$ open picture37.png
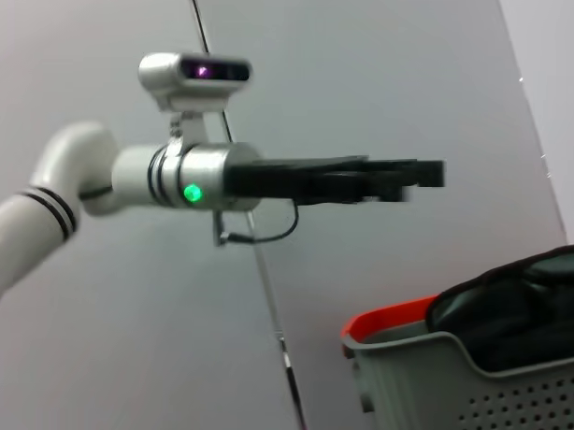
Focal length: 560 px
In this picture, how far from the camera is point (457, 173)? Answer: 0.752 m.
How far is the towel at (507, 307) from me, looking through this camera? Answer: 0.458 m.
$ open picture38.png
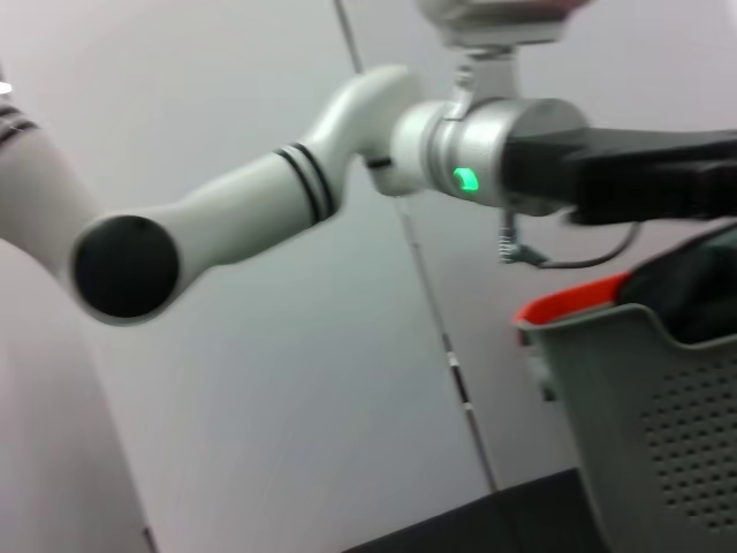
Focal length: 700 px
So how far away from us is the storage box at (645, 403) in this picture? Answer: 0.460 m.
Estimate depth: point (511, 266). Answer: 0.769 m.
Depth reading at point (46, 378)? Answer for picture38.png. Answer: 2.401 m.
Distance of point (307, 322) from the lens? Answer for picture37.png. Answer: 0.719 m.
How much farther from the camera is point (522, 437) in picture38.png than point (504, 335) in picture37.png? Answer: 0.342 m.
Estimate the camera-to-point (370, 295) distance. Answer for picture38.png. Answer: 0.777 m.
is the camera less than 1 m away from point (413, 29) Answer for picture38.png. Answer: Yes.
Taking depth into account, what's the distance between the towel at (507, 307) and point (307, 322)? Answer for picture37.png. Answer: 0.308 m.
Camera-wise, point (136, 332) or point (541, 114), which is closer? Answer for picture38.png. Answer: Point (541, 114).
